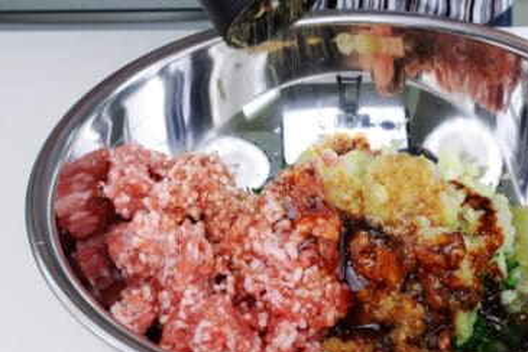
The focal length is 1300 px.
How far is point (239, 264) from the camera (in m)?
0.619
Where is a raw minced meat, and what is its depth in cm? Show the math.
Pixel: (210, 257)
Opposite edges: (62, 181), (334, 320)
Apparent span = √((334 - 62)² + (320 - 181)²) = 305 px
Real span ≈ 14.5 cm
Depth = focal length · real span / apparent span = 1300 · 14.5 / 305 = 61.8 cm
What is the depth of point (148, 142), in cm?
66.8
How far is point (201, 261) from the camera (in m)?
0.614
